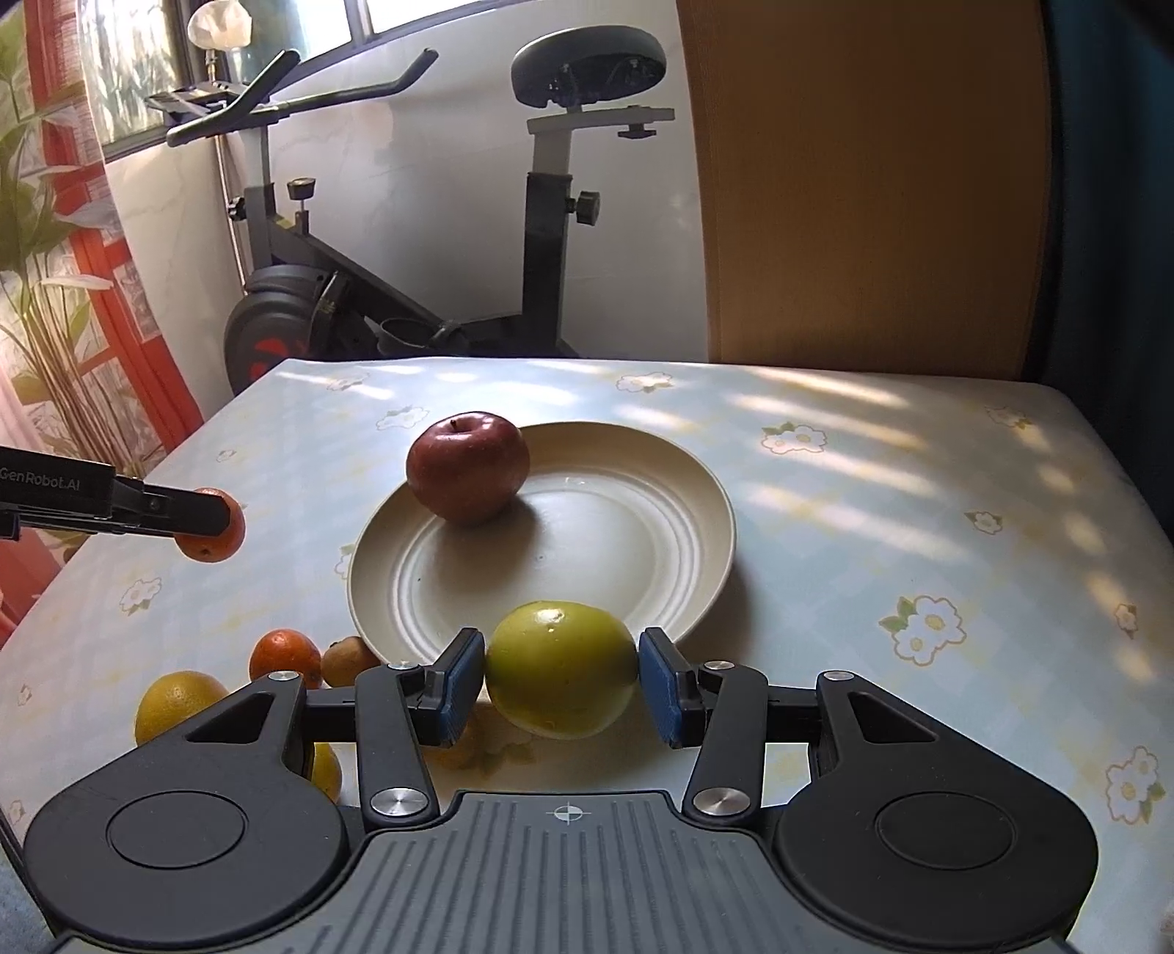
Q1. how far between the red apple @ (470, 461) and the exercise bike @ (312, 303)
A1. 85.1 centimeters

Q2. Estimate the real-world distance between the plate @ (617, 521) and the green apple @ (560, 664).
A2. 17.1 centimeters

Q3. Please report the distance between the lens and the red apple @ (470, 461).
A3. 28.6 centimeters

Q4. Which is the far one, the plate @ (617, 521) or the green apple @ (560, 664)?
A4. the plate

